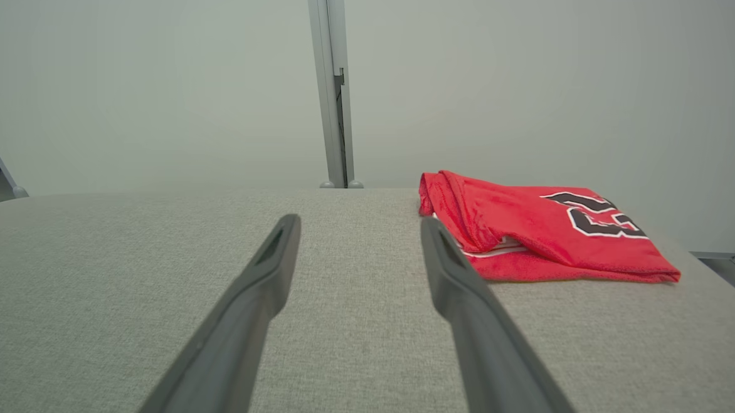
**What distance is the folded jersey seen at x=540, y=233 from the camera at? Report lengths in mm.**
293 mm

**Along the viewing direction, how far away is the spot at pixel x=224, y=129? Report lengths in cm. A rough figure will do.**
72 cm

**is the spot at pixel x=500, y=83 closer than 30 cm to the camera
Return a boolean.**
False

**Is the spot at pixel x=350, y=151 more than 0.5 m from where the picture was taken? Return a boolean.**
True

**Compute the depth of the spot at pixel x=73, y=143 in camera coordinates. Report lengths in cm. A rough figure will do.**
78 cm

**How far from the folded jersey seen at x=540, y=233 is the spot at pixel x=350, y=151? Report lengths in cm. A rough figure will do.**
51 cm

